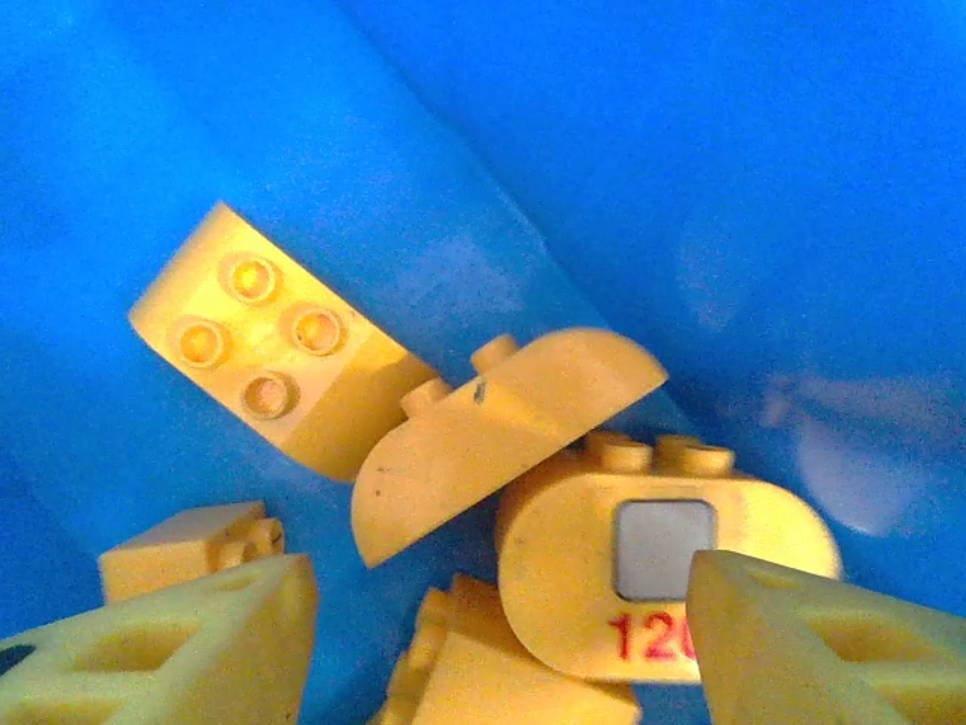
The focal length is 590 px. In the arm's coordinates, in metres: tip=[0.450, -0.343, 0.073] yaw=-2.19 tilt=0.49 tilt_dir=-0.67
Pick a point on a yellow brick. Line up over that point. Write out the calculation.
Yellow brick: pixel (233, 313)
Going straight down, the gripper lands at: (496, 562)
Offset right in the image ≈ -0.051 m
Offset up in the image ≈ 0.046 m
Image right, in the arm's axes = (cos(yaw), sin(yaw)) = (cos(-2.19), sin(-2.19)) = (-0.580, -0.814)
Image up, in the arm's axes = (-sin(yaw), cos(yaw)) = (0.814, -0.580)
Move = offset right × image right + offset up × image up = -0.051 × (-0.580, -0.814) + 0.046 × (0.814, -0.580) = (0.067, 0.015) m
New position = tip + move = (0.450, -0.343) + (0.067, 0.015) = (0.517, -0.328) m
Distance to move = √(0.067² + 0.015²) = 0.069 m
Lined up already (within 0.02 m)? 0.069 ≥ 0.02, so no
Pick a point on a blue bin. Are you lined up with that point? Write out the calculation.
Blue bin: pixel (571, 129)
Going straight down, the gripper lands at: (496, 562)
Offset right in the image ≈ 0.012 m
Offset up in the image ≈ 0.070 m
Image right, in the arm's axes = (cos(yaw), sin(yaw)) = (cos(-2.19), sin(-2.19)) = (-0.580, -0.814)
Image up, in the arm's axes = (-sin(yaw), cos(yaw)) = (0.814, -0.580)
Move = offset right × image right + offset up × image up = 0.012 × (-0.580, -0.814) + 0.070 × (0.814, -0.580) = (0.050, -0.050) m
New position = tip + move = (0.450, -0.343) + (0.050, -0.050) = (0.500, -0.393) m
Distance to move = √(0.050² + (-0.050)²) = 0.071 m
Lined up (within 0.02 m)? 0.071 ≥ 0.02, so no
